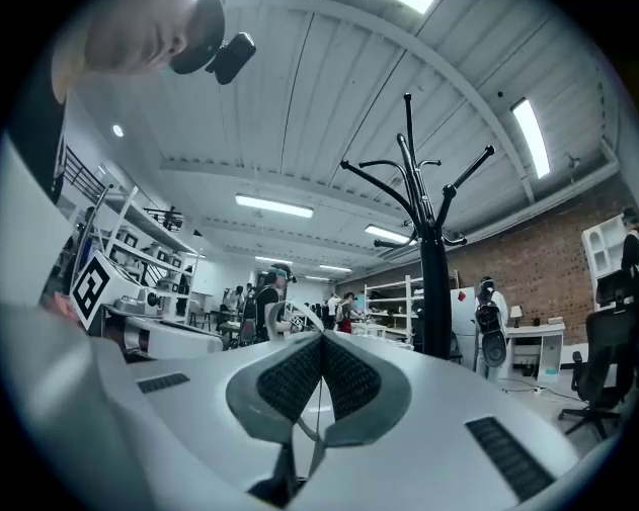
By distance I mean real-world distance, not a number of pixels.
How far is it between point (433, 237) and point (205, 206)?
3918mm

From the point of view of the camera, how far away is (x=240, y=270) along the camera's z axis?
5.000 meters

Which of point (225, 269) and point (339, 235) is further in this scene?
point (225, 269)

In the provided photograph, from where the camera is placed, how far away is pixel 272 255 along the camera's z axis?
4813 mm

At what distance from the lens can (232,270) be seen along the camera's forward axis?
4.918 metres

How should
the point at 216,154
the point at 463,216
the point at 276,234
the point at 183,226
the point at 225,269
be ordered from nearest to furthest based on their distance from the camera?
the point at 216,154 < the point at 463,216 < the point at 183,226 < the point at 276,234 < the point at 225,269

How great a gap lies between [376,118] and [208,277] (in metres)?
6.037

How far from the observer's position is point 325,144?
1.532 metres

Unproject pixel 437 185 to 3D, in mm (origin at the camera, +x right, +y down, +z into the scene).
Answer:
(1762, -1048, 1795)

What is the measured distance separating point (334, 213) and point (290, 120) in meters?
1.791

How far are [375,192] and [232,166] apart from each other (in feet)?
7.199

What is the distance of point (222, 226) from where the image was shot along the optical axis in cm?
345.9

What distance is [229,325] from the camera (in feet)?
7.542

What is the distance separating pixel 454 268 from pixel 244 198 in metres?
4.413

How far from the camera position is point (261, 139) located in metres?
1.492

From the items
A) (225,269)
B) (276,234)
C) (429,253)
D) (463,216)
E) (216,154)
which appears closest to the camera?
(429,253)

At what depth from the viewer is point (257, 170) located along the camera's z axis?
1.952m

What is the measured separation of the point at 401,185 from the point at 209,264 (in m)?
5.975

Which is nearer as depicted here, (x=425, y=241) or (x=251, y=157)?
(x=425, y=241)

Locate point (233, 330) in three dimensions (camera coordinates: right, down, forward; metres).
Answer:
(-1.391, 1.206, 2.130)

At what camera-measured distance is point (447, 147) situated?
1212mm

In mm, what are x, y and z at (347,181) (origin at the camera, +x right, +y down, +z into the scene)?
(411, -1084, 2071)

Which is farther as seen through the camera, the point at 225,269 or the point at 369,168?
the point at 225,269
